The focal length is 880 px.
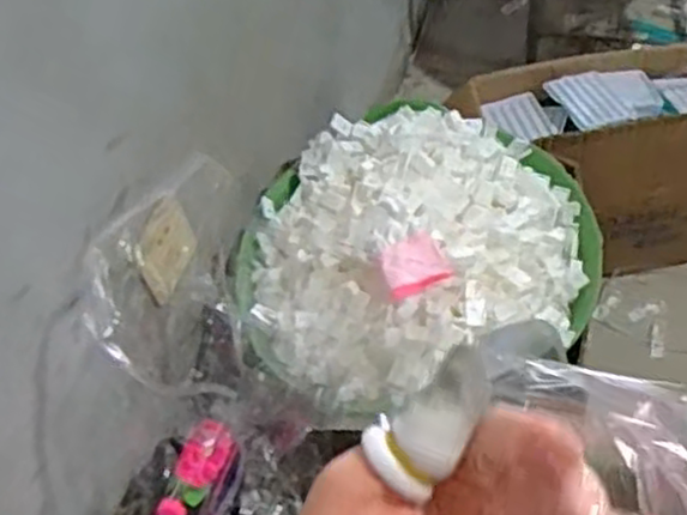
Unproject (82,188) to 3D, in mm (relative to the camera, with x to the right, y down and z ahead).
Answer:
(-211, -56, 732)

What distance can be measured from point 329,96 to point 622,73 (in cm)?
44.4

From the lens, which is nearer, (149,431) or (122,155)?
(122,155)

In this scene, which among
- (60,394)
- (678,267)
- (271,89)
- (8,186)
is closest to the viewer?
(8,186)

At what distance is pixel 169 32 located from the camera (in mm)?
802

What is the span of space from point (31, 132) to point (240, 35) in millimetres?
337

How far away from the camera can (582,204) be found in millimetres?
949

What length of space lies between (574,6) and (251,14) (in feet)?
2.981

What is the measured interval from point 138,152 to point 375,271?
0.255 metres

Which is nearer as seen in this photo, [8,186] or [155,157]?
[8,186]

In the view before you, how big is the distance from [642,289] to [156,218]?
2.395ft

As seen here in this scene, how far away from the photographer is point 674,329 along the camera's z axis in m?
1.210

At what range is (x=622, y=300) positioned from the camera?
1.236 metres

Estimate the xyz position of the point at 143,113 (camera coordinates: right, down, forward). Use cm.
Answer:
(-17.5, -12.7, 79.1)

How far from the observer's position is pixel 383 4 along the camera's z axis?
53.65 inches

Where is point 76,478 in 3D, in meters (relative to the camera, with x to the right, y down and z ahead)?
(-0.243, 0.202, 0.821)

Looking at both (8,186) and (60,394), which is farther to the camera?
(60,394)

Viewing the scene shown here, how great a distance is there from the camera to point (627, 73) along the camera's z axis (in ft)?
4.240

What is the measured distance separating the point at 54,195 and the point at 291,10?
0.467 m

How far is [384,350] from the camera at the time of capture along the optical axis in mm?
859

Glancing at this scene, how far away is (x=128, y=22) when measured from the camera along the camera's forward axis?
73.5 centimetres

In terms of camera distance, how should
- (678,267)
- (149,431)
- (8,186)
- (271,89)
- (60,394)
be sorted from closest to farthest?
(8,186) < (60,394) < (149,431) < (271,89) < (678,267)

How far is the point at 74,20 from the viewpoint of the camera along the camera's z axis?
2.204ft
